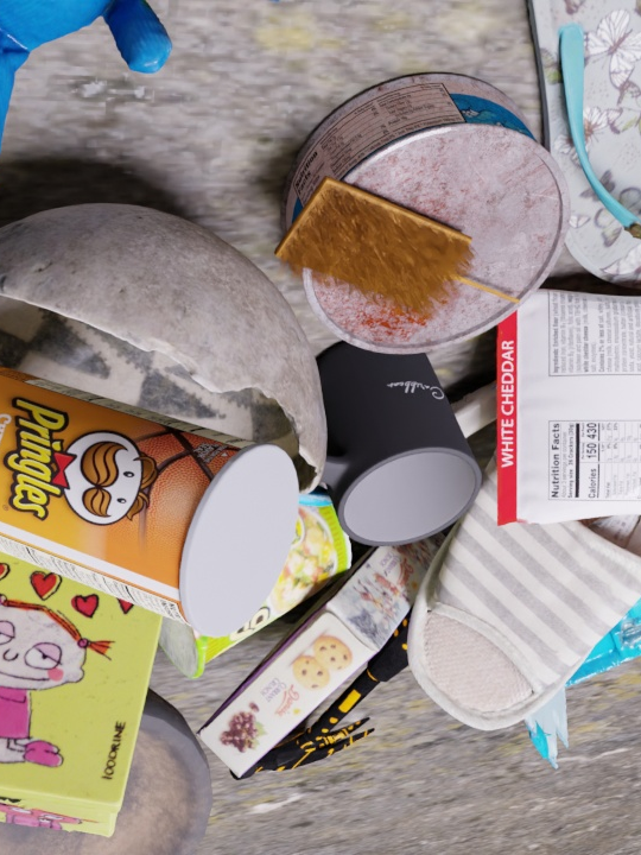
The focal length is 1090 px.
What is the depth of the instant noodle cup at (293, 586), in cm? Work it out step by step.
Opposite edges: (176, 667), (338, 519)
Physical size ≈ 12.6 cm
Size in pixels = sqrt((338 - 176)^2 + (667 - 519)^2) = 219 px
Distance = focal length * physical size / size in pixels = 1090 * 12.6 / 219 = 62.7 cm
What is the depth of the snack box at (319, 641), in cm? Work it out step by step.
Opposite edges: (436, 538), (219, 759)
Physical size ≈ 19.6 cm
Size in pixels = sqrt((436 - 219)^2 + (759 - 538)^2) = 310 px
Distance = focal length * physical size / size in pixels = 1090 * 19.6 / 310 = 68.9 cm
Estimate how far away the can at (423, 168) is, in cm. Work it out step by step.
Opposite edges: (283, 214), (569, 214)
Physical size ≈ 13.6 cm
Size in pixels = 569 - 283 = 286 px
Distance = focal length * physical size / size in pixels = 1090 * 13.6 / 286 = 51.8 cm
